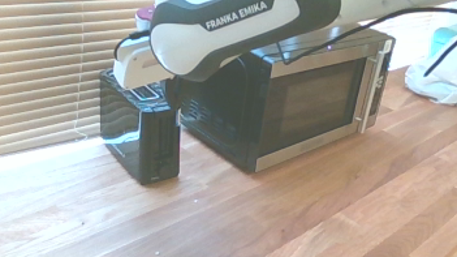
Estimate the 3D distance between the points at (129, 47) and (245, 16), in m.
0.268
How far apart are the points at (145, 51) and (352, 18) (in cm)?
34.3
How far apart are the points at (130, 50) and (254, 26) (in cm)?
27.0
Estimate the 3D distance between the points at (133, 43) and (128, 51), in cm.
1.3
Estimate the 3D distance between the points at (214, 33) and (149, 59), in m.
0.231
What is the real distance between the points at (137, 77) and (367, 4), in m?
0.399
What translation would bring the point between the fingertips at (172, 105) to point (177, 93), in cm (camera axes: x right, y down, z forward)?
1.5, -1.8, -3.6
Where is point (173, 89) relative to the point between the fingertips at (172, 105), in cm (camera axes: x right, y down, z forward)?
1.2, -2.3, -5.1
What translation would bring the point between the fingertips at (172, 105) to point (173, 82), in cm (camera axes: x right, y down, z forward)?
1.4, -3.3, -6.4
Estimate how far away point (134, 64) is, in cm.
72.6
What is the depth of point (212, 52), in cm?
55.5
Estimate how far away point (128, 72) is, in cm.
73.1
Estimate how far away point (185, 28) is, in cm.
55.6
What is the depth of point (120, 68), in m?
0.736
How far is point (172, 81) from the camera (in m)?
0.819
